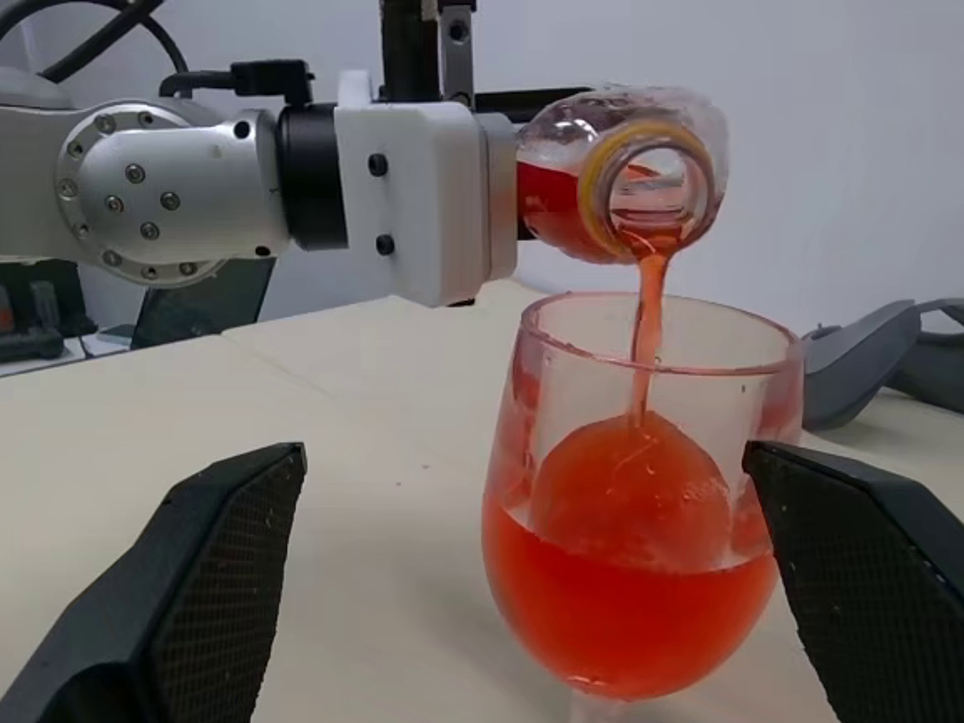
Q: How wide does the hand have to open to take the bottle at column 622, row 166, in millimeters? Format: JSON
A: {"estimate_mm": 52}
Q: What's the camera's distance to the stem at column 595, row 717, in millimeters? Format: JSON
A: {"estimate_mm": 180}
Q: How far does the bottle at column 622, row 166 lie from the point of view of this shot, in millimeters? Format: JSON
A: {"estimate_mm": 159}
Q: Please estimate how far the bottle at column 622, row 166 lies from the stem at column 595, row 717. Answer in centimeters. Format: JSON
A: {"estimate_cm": 14.5}
